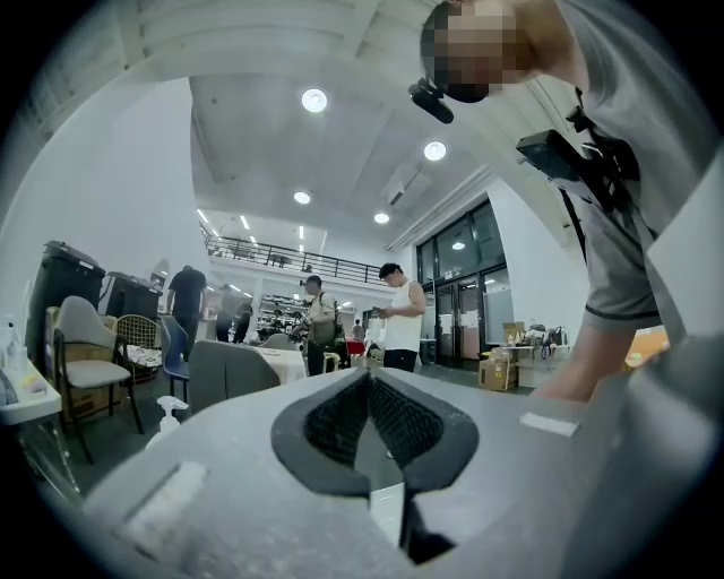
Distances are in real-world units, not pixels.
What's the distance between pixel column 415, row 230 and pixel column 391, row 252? 1.73 meters
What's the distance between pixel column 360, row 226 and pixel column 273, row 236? 4.19 meters
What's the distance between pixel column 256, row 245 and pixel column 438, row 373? 7.21 meters
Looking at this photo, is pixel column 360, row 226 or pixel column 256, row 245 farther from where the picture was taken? Pixel column 360, row 226
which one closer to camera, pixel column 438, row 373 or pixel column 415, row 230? Pixel column 438, row 373
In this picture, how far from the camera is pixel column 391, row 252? 7.52 meters
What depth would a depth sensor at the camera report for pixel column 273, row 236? 7.45 meters
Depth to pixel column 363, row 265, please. 6.80 meters
